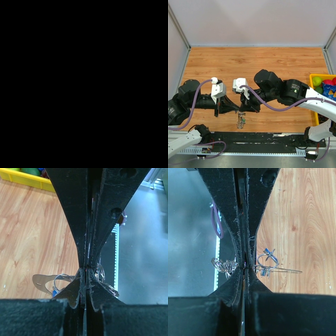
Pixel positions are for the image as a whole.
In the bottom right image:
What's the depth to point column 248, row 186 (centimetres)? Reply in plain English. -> Seen from the camera, point column 248, row 186 lies at a depth of 7.9 centimetres.
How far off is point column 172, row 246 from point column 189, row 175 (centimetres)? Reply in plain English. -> distance from point column 189, row 175 to point column 172, row 246 is roughly 27.4 centimetres
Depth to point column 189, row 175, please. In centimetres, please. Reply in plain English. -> The estimated depth of point column 189, row 175 from the camera is 54.5 centimetres.
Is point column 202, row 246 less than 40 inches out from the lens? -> yep
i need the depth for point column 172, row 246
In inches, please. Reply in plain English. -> Looking through the camera, point column 172, row 246 is about 20.1 inches away.
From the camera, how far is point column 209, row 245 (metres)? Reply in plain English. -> The camera sees point column 209, row 245 at a depth of 0.493 metres.
